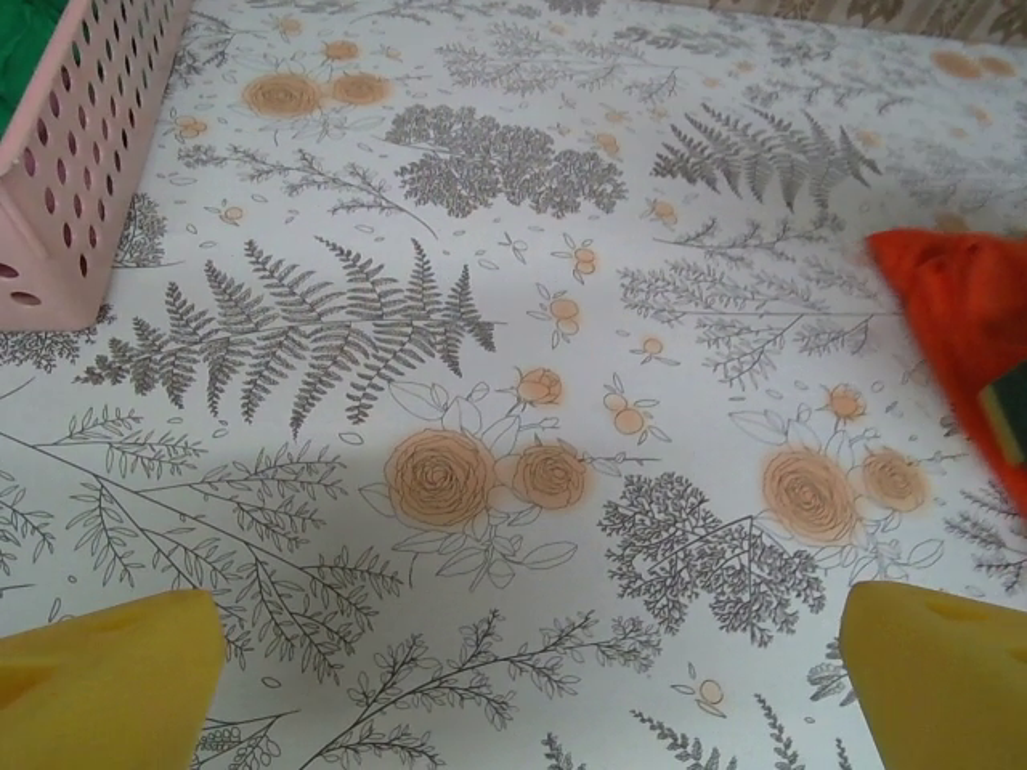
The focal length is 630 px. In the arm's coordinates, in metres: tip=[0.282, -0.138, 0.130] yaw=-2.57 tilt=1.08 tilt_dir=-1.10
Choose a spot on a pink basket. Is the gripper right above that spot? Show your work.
Pink basket: at (81, 132)
Spot straight below the gripper: (461, 720)
Gap right in the picture ≈ -0.150 m
Gap up in the picture ≈ 0.176 m
Picture right, in the arm's axes = (cos(yaw), sin(yaw)) = (cos(-2.57), sin(-2.57)) = (-0.841, -0.541)
Picture up, in the arm's axes = (-sin(yaw), cos(yaw)) = (0.541, -0.841)
Move = gap right × picture right + gap up × picture up = -0.150 × (-0.841, -0.541) + 0.176 × (0.541, -0.841) = (0.221, -0.067) m
Goal = tip + move = (0.282, -0.138) + (0.221, -0.067) = (0.503, -0.205) m
Distance to move = √(0.221² + (-0.067)²) = 0.231 m
Lined up (within 0.02 m)? 0.231 ≥ 0.02, so no
